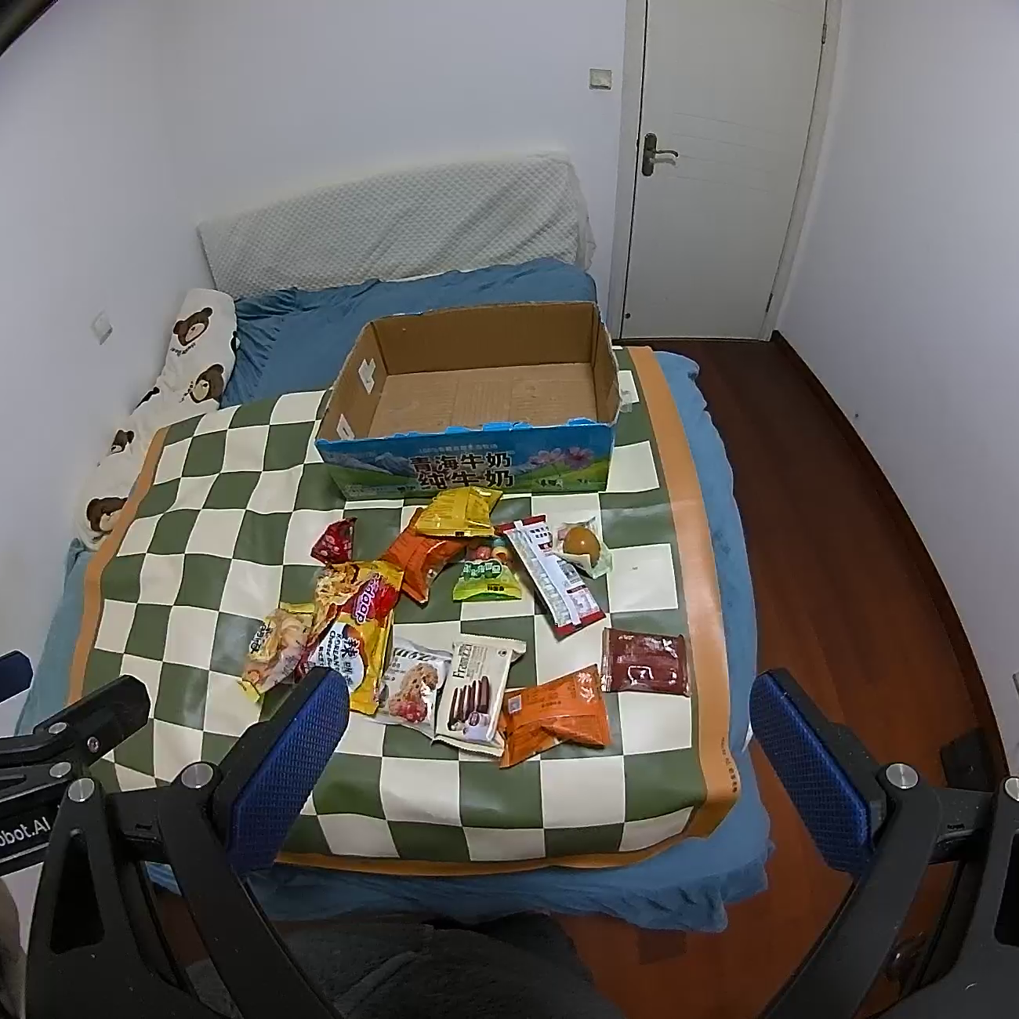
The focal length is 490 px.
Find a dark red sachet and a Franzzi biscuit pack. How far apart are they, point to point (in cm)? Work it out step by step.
Dark red sachet: at (643, 661), depth ~ 47.2 cm
Franzzi biscuit pack: at (477, 686), depth ~ 44.7 cm
Difference across the image ~ 16.5 cm
Depth difference = 47.2 - 44.7 = 2.5 cm
Straight-line distance = sqrt(difference across the image**2 + depth difference**2) = sqrt(16.5**2 + 2.5**2) = 16.7 cm
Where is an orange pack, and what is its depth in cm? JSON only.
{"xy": [556, 714], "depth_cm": 42.5}
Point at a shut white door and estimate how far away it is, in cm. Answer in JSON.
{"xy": [716, 156], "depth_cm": 144.6}
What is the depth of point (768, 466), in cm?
172.3
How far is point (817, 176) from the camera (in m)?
1.466
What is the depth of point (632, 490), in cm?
57.0
